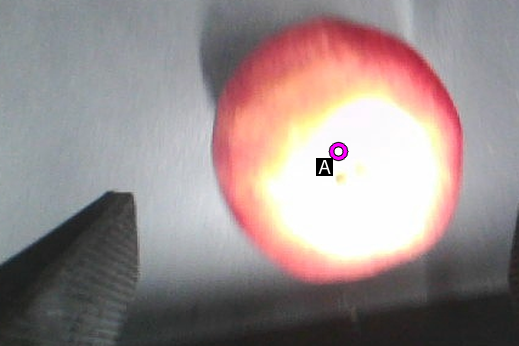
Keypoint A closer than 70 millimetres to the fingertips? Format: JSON {"result": true}
